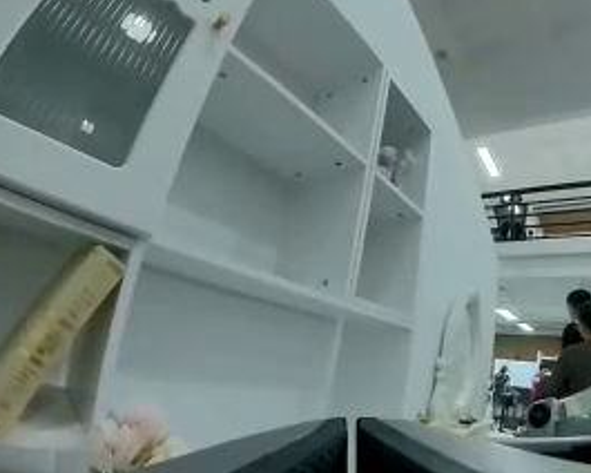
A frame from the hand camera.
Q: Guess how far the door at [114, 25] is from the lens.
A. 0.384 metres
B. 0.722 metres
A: A
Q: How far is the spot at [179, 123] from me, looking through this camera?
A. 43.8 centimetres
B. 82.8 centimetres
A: A
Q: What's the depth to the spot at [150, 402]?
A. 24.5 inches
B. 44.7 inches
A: A
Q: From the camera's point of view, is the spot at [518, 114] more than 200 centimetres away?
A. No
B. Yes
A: B
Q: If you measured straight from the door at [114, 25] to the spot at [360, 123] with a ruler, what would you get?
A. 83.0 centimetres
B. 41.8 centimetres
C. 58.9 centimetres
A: C
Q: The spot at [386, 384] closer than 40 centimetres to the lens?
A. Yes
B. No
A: B
